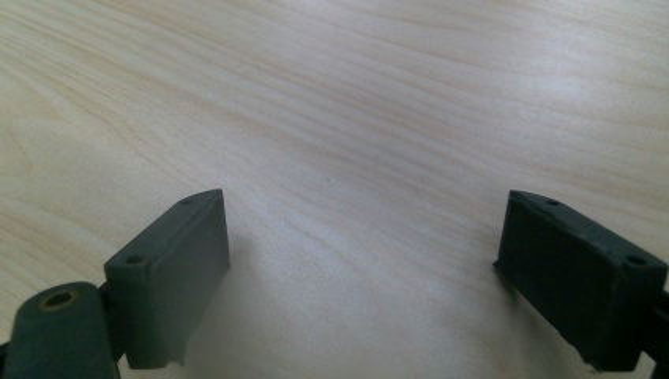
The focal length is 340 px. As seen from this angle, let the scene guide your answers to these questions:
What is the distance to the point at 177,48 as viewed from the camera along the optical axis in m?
0.14

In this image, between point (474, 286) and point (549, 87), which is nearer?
point (474, 286)

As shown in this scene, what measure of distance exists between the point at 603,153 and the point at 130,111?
17.3 cm

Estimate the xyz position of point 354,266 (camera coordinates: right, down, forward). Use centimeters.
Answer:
(0.6, 2.3, 10.1)

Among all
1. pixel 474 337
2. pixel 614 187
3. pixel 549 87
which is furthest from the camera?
pixel 549 87

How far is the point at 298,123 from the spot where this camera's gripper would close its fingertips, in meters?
0.04

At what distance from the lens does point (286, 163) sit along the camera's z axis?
117mm

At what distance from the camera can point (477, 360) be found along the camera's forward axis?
0.291 ft

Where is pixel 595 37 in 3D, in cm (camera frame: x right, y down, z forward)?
(11.5, -6.6, 14.9)

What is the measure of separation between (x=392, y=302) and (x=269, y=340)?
1.38 inches

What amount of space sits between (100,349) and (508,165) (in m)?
0.12

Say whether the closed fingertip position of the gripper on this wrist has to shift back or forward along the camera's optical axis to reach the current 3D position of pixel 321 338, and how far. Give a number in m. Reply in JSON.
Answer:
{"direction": "back", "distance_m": 0.021}

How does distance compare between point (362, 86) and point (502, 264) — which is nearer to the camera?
point (502, 264)

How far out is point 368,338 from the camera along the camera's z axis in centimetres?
9.1

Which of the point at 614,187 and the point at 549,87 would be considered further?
the point at 549,87

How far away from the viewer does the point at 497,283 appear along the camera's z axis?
3.87 inches

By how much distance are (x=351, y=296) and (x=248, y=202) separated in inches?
1.71

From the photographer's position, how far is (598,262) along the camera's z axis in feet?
0.21

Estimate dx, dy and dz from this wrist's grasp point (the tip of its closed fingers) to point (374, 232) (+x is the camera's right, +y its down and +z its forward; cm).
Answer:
(0.4, 0.7, -0.7)

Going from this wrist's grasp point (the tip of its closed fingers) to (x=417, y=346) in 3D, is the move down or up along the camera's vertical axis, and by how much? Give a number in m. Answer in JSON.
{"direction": "down", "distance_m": 0.035}

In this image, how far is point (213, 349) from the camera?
0.295 ft

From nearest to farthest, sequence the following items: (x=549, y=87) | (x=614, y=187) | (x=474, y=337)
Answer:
(x=474, y=337) < (x=614, y=187) < (x=549, y=87)

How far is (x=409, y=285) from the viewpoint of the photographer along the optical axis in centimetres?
9.8

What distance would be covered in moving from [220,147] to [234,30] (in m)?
0.06

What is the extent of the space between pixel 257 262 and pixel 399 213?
4.6cm

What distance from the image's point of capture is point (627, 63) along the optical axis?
14.1cm

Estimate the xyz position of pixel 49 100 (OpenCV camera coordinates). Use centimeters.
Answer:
(-10.9, -3.4, 13.1)
